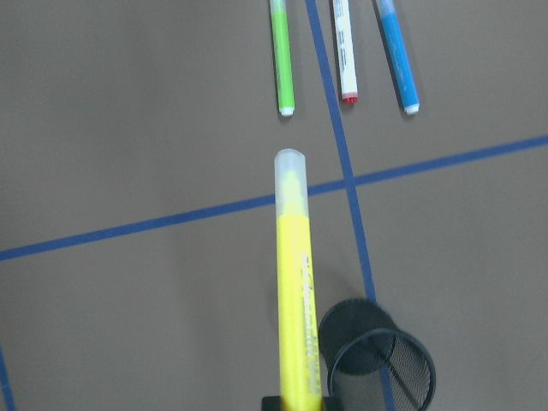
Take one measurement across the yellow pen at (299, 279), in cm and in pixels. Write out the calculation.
True size ≈ 1.5 cm
Opposite edges: (277, 281), (312, 279)
Apparent size = √((312 − 277)² + (281 − 279)²) = 35 px
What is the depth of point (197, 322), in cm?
42.4
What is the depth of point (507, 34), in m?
0.406
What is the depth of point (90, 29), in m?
0.404
